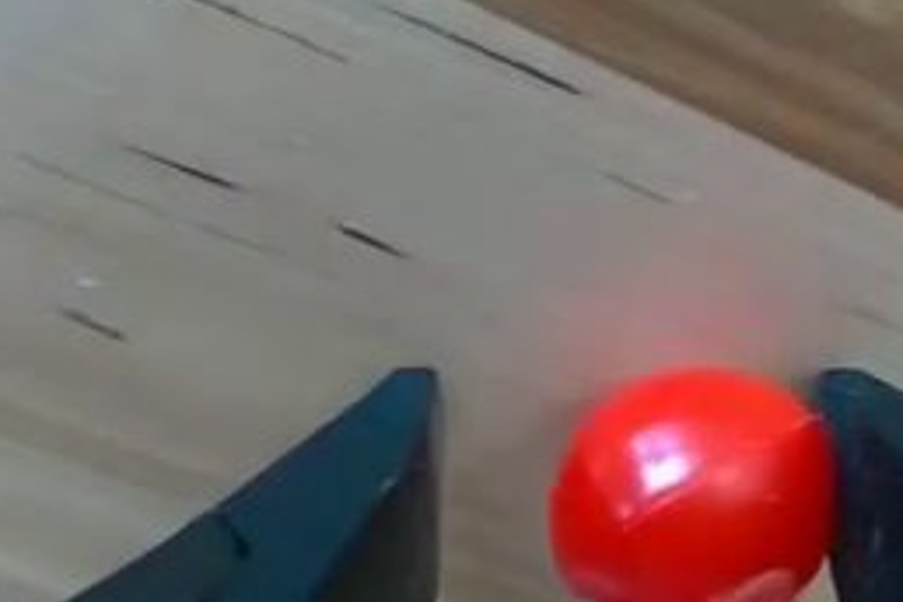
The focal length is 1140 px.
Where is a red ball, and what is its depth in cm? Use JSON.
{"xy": [694, 502], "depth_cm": 9.1}
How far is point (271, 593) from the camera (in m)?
0.063
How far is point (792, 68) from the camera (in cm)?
8.9
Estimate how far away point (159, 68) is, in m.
0.089
